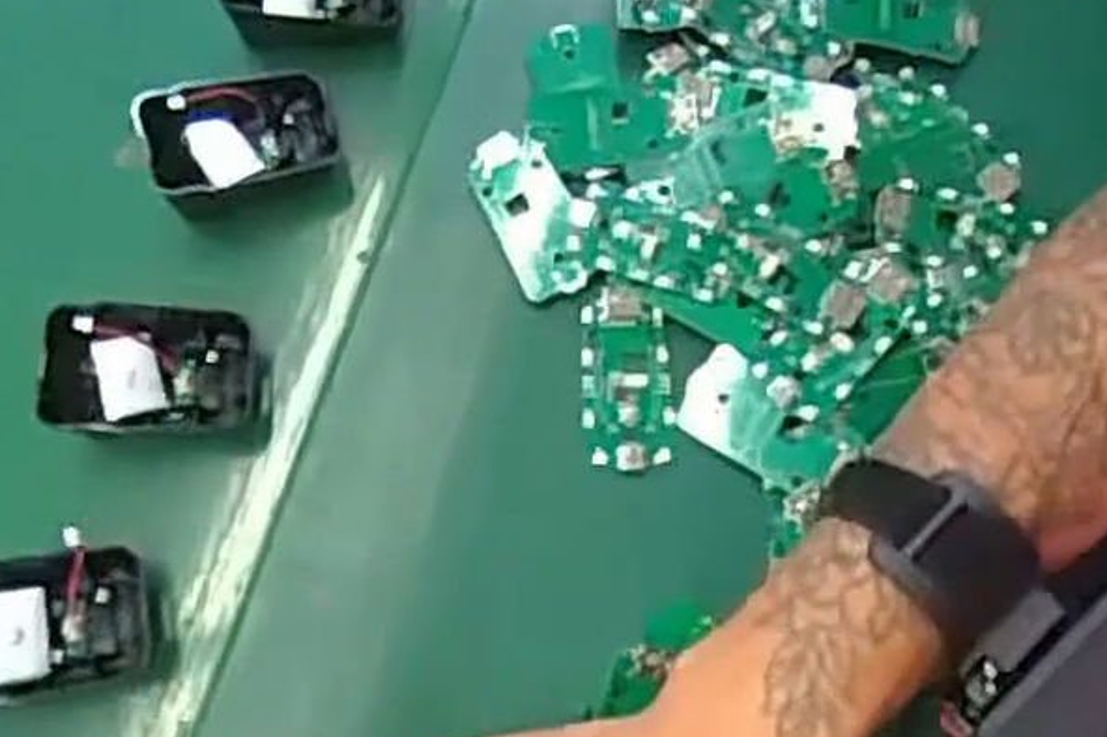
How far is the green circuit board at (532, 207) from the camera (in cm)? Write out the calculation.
Opposite edges: (500, 132), (579, 292)
Physical size ≈ 6.4 cm
Size in pixels = √((579 − 500)² + (292 − 132)²) = 178 px
Focal length ≈ 1310 px
Distance from the camera = focal length × physical size ÷ size in pixels = 1310 × 6.4 ÷ 178 = 47.1 cm
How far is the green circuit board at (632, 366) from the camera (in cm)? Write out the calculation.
Opposite edges: (626, 286), (626, 472)
Physical size ≈ 6.5 cm
Size in pixels = 472 − 286 = 186 px
Distance from the camera = focal length × physical size ÷ size in pixels = 1310 × 6.5 ÷ 186 = 45.8 cm
